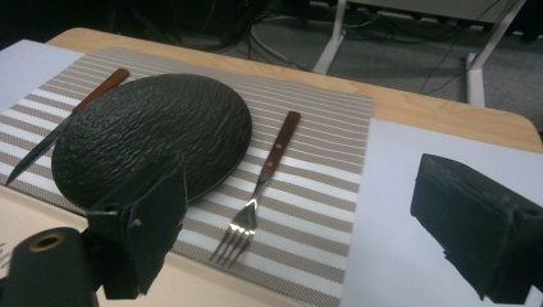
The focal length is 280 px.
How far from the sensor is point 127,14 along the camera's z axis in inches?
53.45

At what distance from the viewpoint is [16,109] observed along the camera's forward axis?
36.1 centimetres

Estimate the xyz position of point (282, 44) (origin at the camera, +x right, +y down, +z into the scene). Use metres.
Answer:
(0.073, -0.671, 1.687)

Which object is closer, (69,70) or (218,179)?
(218,179)

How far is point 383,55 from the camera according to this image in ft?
5.17

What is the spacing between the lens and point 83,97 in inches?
14.80

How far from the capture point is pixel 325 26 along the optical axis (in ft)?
5.95

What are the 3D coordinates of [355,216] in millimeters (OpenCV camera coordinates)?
(80, 59, 262)

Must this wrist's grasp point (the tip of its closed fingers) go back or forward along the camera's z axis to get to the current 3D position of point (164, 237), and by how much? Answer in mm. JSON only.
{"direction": "back", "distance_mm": 35}

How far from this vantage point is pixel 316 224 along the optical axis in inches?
10.13

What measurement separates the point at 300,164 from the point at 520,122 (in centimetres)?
31.7

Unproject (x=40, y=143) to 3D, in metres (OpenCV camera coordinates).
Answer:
(-0.266, -0.012, 0.319)

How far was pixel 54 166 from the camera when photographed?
27.2cm

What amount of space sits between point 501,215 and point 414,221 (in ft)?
0.72

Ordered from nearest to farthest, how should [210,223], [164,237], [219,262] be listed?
[164,237]
[219,262]
[210,223]

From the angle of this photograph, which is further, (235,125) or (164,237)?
(235,125)

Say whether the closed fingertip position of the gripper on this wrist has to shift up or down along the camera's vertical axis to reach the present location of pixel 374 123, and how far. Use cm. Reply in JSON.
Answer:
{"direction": "up", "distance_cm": 4.6}

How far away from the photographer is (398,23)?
1799 mm

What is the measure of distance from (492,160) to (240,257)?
29.0cm

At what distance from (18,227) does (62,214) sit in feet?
0.14

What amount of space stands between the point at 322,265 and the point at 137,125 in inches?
10.06

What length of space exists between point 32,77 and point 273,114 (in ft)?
1.20

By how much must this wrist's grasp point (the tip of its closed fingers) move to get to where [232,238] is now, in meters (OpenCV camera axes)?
(-0.043, 0.067, 0.136)

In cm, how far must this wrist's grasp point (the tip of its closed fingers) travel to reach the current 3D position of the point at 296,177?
17.9

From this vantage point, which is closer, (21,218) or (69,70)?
(21,218)

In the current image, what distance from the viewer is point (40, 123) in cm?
34.3

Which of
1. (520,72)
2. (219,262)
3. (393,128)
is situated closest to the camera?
(219,262)
